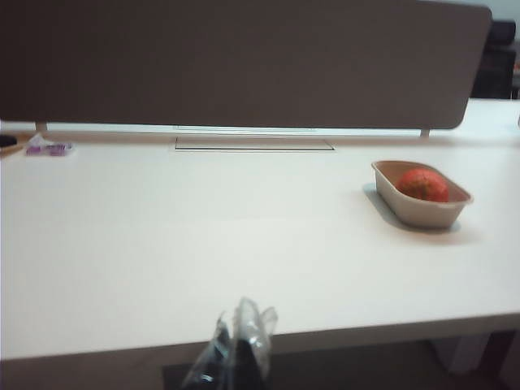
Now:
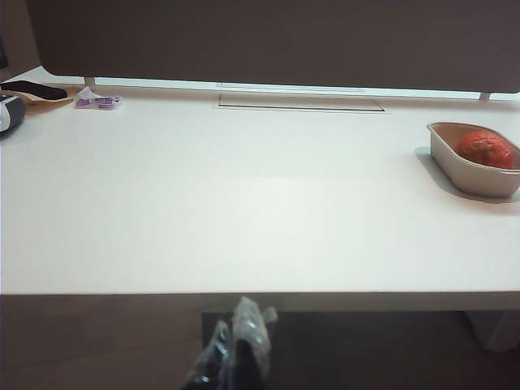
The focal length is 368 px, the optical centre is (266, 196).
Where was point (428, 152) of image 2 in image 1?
[374, 188]
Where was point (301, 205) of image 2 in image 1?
[257, 247]
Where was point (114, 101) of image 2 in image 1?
[66, 147]
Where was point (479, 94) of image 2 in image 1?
[420, 131]
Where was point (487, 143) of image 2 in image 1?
[424, 179]
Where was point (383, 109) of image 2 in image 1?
[332, 148]
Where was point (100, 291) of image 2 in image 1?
[51, 351]
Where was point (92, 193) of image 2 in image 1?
[42, 246]
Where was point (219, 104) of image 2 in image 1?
[176, 147]
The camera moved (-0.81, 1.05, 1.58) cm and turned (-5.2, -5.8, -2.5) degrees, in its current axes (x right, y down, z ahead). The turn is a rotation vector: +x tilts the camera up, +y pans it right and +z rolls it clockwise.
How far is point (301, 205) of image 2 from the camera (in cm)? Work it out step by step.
Same point in image 1: (257, 247)
Lens distortion: small
Without the rotation = (257, 247) rotated by (5.2, 5.8, 2.5) degrees = (293, 214)
Parallax in y = 214 - 205 = 9 px, too small to triangulate
Estimated depth ≈ 45.3 cm
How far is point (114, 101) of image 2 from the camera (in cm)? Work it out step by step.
Same point in image 1: (66, 147)
Lens distortion: small
Without the rotation = (66, 147) rotated by (5.2, 5.8, 2.5) degrees = (112, 108)
Parallax in y = 108 - 101 = 7 px, too small to triangulate
Estimated depth ≈ 75.1 cm
